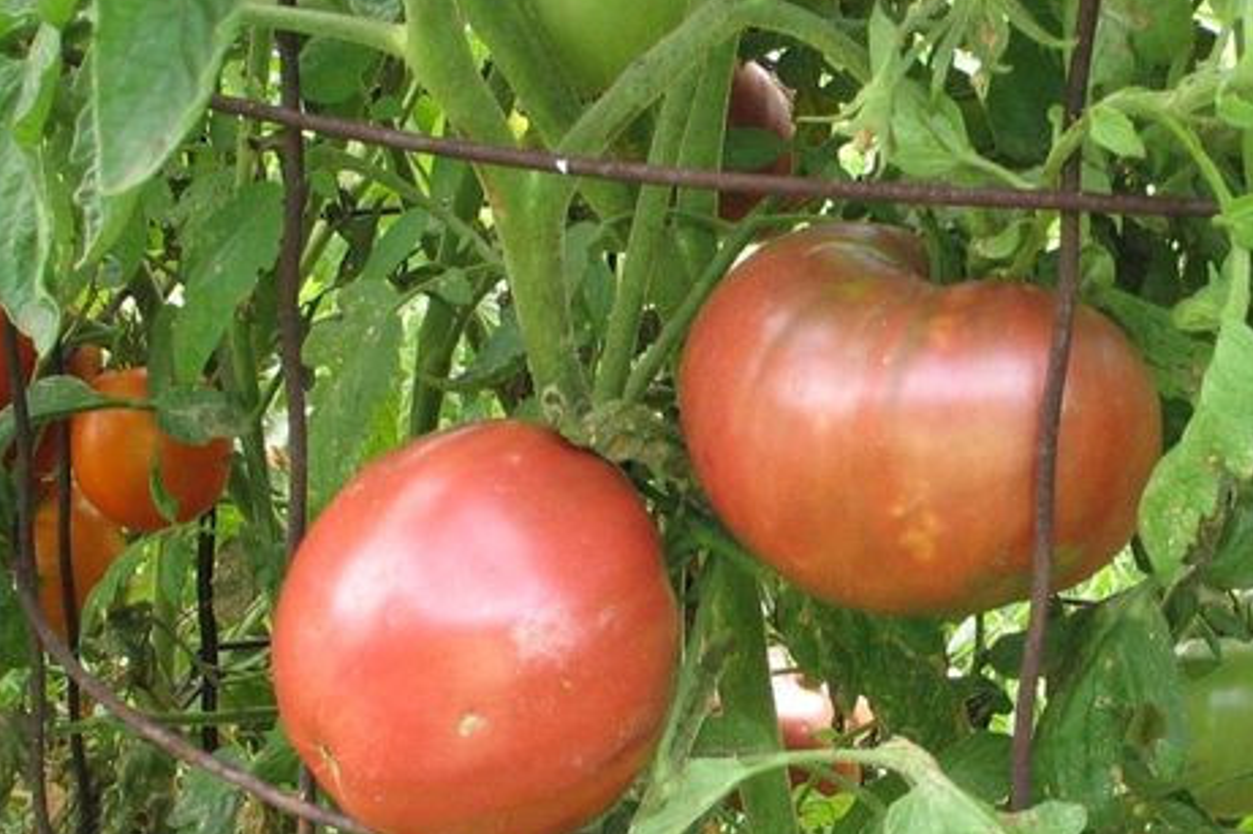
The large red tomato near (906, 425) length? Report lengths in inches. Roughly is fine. 4
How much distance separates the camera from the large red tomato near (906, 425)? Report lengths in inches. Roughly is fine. 32
